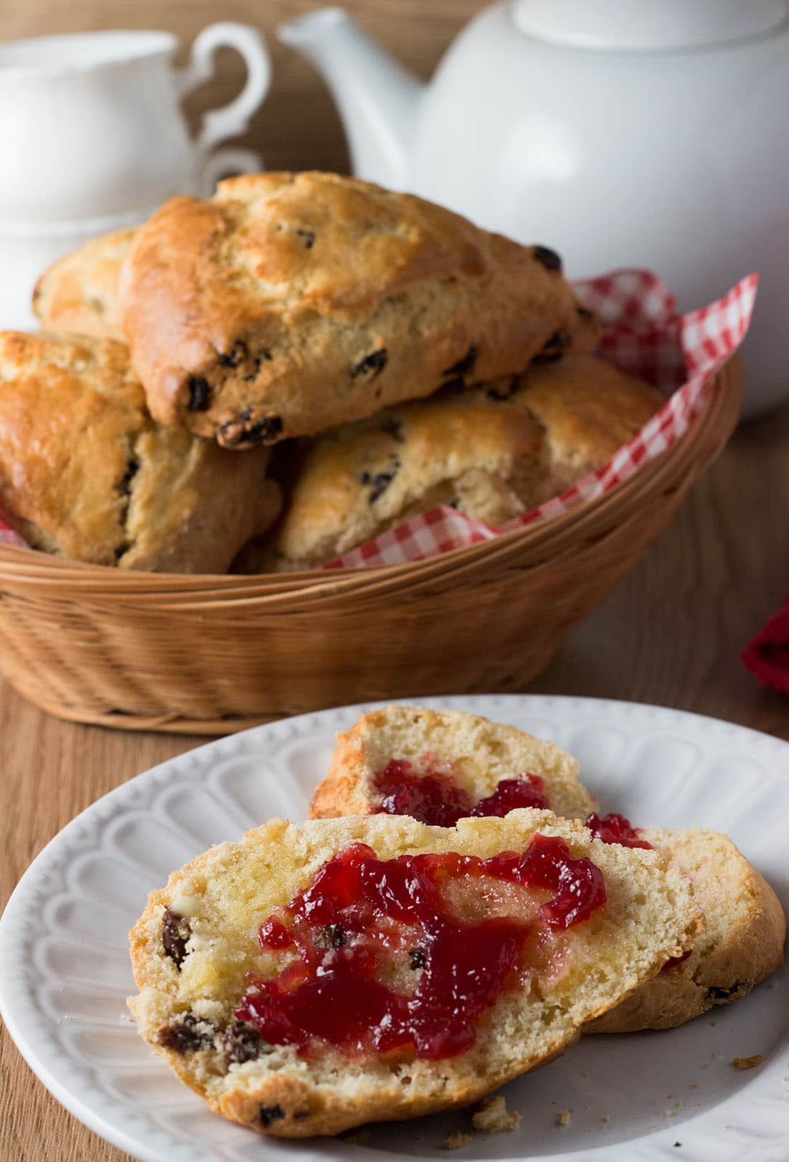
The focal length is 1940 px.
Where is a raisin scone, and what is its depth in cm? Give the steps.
Location: (394, 963)
Edge pixels: (134, 1010), (691, 908)
Size in pixels = sqrt((691 - 134)^2 + (1010 - 908)^2) = 566 px
True size ≈ 9.7 cm
Distance from the camera = focal length * true size / size in pixels = 1940 * 9.7 / 566 = 33.2 cm
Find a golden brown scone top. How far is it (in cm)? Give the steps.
Location: (328, 306)
Edge pixels: (119, 313), (572, 296)
Size in pixels = sqrt((572 - 119)^2 + (313 - 296)^2) = 453 px
True size ≈ 10.3 cm
Distance from the camera = focal length * true size / size in pixels = 1940 * 10.3 / 453 = 44.1 cm
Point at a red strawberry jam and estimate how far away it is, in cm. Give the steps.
Location: (402, 942)
Edge pixels: (238, 1012), (601, 876)
Size in pixels = sqrt((601 - 238)^2 + (1012 - 876)^2) = 388 px
True size ≈ 6.6 cm
Distance from the camera = focal length * true size / size in pixels = 1940 * 6.6 / 388 = 33.0 cm
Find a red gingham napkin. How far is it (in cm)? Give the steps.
Location: (635, 354)
Edge pixels: (322, 567), (754, 274)
Size in pixels = sqrt((754 - 322)^2 + (567 - 274)^2) = 522 px
True size ≈ 13.2 cm
Distance from the camera = focal length * true size / size in pixels = 1940 * 13.2 / 522 = 49.1 cm
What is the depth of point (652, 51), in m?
0.538
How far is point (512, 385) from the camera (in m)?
0.470
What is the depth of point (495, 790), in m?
0.389
